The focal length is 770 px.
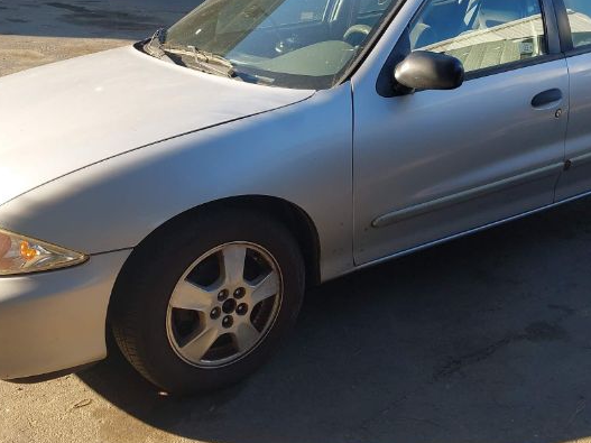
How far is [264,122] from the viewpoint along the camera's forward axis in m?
2.73

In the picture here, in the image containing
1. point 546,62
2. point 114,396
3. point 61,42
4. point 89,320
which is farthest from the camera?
point 61,42

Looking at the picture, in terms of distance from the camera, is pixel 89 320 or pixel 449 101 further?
pixel 449 101

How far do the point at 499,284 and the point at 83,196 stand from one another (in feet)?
7.01

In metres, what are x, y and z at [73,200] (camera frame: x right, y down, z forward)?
(-0.69, -0.07, 2.39)

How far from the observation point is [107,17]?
35.5ft

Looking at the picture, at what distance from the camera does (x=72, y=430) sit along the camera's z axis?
2.75 meters

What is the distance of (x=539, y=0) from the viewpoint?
3528 mm

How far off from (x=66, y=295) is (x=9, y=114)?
0.92 metres

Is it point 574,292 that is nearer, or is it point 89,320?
point 89,320

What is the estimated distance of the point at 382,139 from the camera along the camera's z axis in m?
2.97

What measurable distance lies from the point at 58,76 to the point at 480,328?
2.14 meters

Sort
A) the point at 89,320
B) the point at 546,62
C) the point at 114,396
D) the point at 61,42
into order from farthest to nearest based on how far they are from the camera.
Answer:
the point at 61,42, the point at 546,62, the point at 114,396, the point at 89,320

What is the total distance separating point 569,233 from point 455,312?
1224 millimetres

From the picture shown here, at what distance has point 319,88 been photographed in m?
2.93

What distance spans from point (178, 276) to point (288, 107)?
0.74 m

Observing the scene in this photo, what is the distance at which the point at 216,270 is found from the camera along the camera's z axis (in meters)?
2.76

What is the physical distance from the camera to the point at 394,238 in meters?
3.20

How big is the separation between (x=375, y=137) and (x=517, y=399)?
1113mm

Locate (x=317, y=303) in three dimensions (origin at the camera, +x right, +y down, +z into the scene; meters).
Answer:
(0.10, 0.38, 3.57)

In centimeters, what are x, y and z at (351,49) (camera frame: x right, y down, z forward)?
(23, -69, 307)

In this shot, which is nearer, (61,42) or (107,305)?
(107,305)

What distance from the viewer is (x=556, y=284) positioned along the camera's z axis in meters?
3.72
